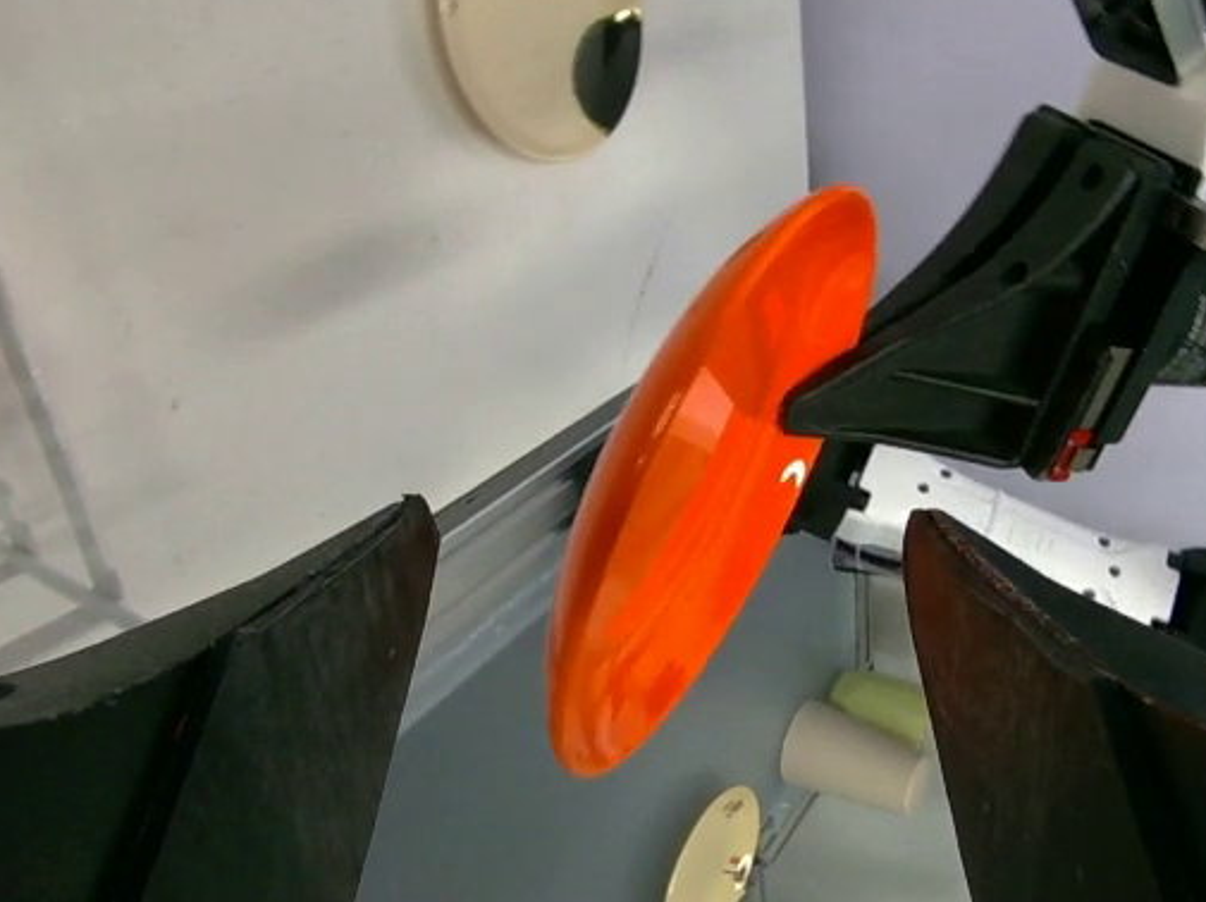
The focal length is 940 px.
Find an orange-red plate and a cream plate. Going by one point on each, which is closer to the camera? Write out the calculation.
Orange-red plate: at (693, 490), depth: about 24.3 cm
Cream plate: at (540, 10), depth: about 49.2 cm
Compare the depths: 24.3 < 49.2
Answer: orange-red plate
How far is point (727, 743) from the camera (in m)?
0.821
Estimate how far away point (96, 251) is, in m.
0.334
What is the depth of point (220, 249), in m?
0.373
